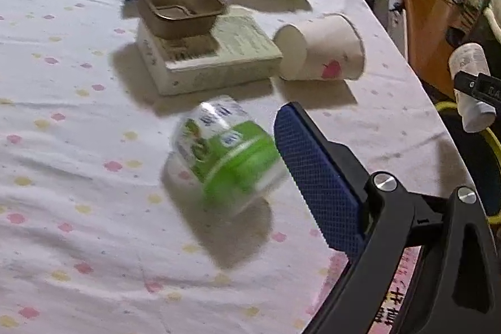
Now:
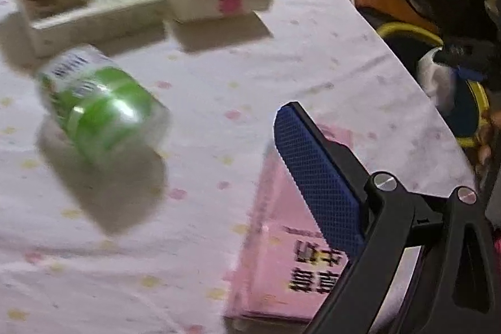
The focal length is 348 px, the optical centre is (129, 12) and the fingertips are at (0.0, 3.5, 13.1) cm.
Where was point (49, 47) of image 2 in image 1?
[176, 87]
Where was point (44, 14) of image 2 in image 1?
[176, 55]
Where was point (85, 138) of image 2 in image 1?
[222, 184]
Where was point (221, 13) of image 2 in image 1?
[321, 78]
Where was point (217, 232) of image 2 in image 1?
[307, 273]
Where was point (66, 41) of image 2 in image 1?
[190, 84]
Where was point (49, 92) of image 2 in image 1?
[193, 137]
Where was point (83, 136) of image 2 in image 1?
[221, 182]
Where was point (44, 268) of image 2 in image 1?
[163, 297]
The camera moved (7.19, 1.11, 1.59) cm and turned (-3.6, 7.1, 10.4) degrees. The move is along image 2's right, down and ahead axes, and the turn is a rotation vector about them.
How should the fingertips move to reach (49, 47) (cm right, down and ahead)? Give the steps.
In image 1: (176, 87)
Lens distortion: small
Without the rotation = (176, 87) rotated by (3.6, -7.1, -10.4) degrees = (143, 58)
Shift in x = 143 - 49 = 94 px
Pixels from centre = 143 - 129 = 14 px
Depth = (focal length × move right - pixels from centre × move ahead) / shift = (348 × 7.19 - 14 × 1.59) / 94 = (2502.12 - 22.26) / 94 = 2479.86 / 94 = 26.4 cm
Right of the camera = (x - centre x) × depth / focal length = (49 - 129) × 26.4 / 348 = -6.1 cm
Down from the camera = (y - centre y) × depth / focal length = (47 - 12) × 26.4 / 348 = 2.7 cm
Offset = (right, down, depth) - fingertips = (-6.1, 2.7, 26.4) - (0.0, 3.5, 13.1) = (-6.1, -0.8, 13.3) cm
Between the fingers? no
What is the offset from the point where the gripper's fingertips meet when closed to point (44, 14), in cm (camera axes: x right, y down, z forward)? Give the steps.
In image 1: (176, 55)
Lens distortion: small
Without the rotation = (176, 55) rotated by (3.6, -7.1, -10.4) degrees = (138, 28)
Shift in x = 138 - 44 = 94 px
Pixels from centre = 138 - 129 = 9 px
Depth = (focal length × move right - pixels from centre × move ahead) / shift = (348 × 7.19 - 9 × 1.59) / 94 = (2502.12 - 14.31) / 94 = 2487.81 / 94 = 26.5 cm
Right of the camera = (x - centre x) × depth / focal length = (44 - 129) × 26.5 / 348 = -6.5 cm
Down from the camera = (y - centre y) × depth / focal length = (14 - 12) × 26.5 / 348 = 0.2 cm
Offset = (right, down, depth) - fingertips = (-6.5, 0.2, 26.5) - (0.0, 3.5, 13.1) = (-6.5, -3.3, 13.4) cm
Between the fingers? no
